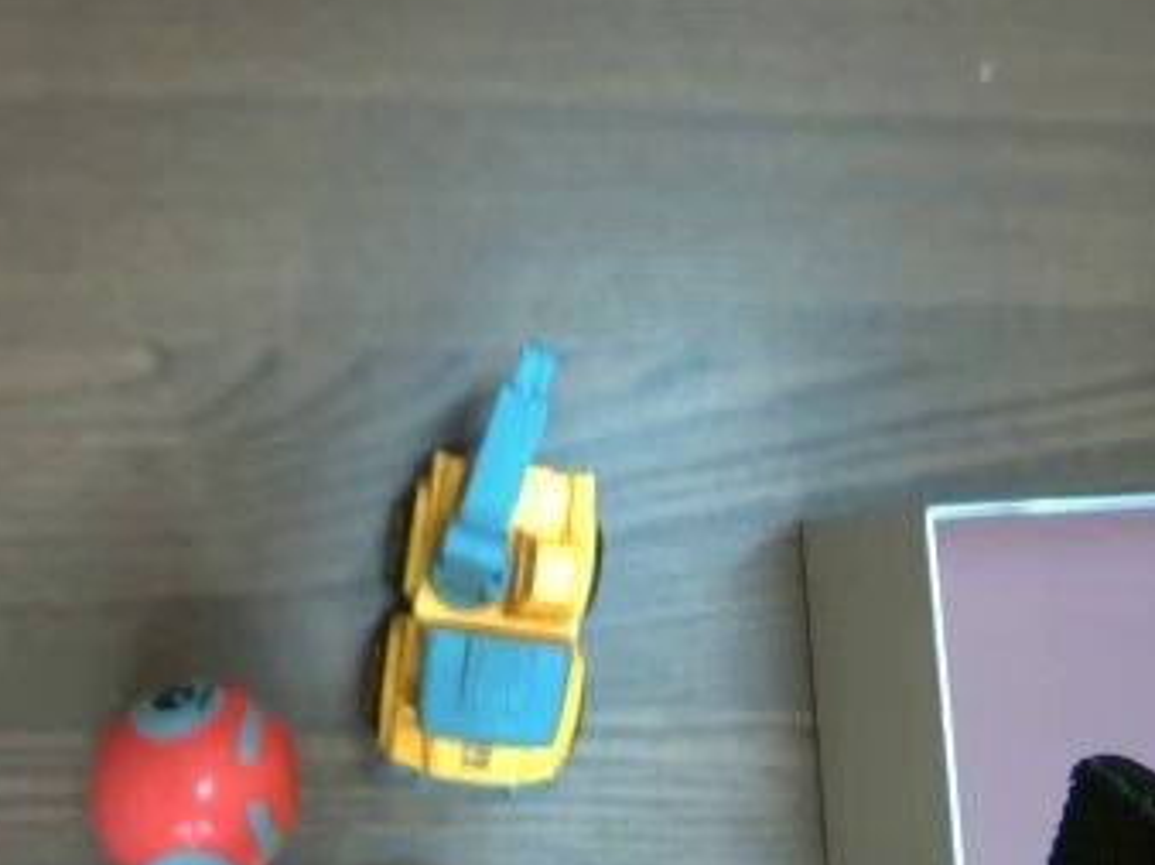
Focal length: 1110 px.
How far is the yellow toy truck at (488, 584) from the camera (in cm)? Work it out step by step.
Real size ≈ 12.0 cm
Opposite edges: (464, 785), (516, 367)
Apparent size = sqrt((516 - 464)^2 + (785 - 367)^2) = 421 px
Distance = focal length * real size / apparent size = 1110 * 12.0 / 421 = 31.6 cm
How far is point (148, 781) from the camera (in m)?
0.29
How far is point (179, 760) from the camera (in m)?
0.29
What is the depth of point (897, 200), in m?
0.40
